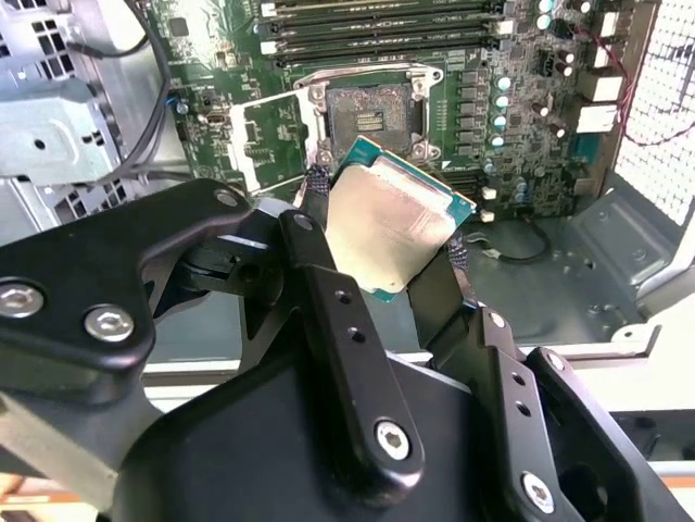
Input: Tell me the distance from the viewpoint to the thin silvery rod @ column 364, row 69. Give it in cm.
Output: 29.0 centimetres
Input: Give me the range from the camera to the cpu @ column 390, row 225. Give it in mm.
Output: 143 millimetres
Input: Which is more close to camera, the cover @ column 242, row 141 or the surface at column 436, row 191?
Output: The surface at column 436, row 191
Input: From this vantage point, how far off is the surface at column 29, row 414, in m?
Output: 0.057 metres
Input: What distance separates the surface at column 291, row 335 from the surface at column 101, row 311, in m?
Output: 0.037 metres
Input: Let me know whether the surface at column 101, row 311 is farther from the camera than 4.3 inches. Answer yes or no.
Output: No
